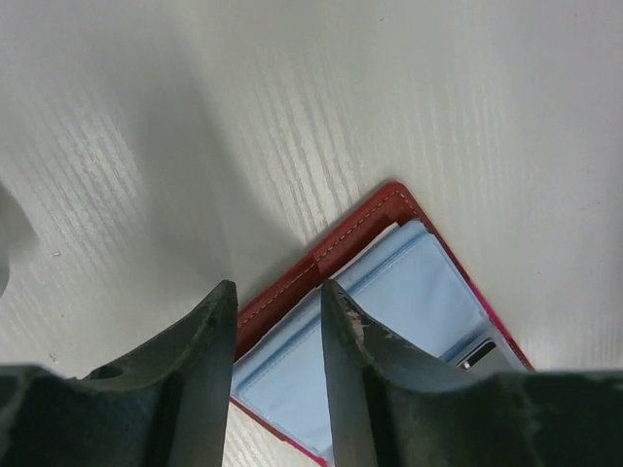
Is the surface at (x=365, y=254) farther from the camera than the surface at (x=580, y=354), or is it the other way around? the surface at (x=580, y=354)
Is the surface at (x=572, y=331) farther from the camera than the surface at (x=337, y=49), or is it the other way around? the surface at (x=572, y=331)
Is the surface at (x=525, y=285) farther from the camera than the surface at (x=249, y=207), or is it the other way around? the surface at (x=525, y=285)
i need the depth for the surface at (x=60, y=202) approximately 5 inches
